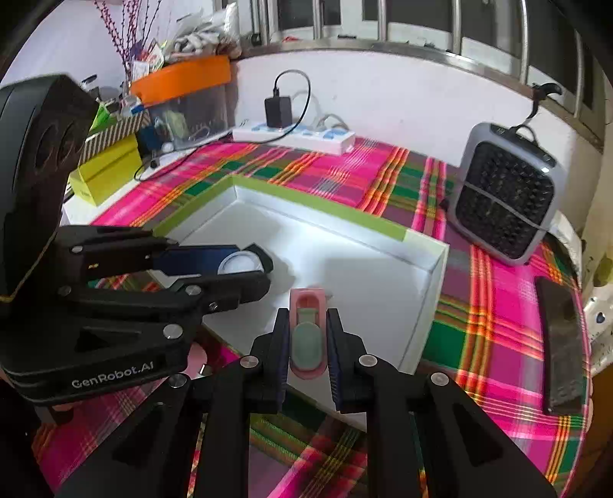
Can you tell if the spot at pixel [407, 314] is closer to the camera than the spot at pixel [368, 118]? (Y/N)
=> Y
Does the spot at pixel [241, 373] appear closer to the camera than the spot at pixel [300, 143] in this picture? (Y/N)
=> Y
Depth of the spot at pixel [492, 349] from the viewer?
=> 13.5 cm
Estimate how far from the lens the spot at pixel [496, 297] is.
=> 16.9 cm
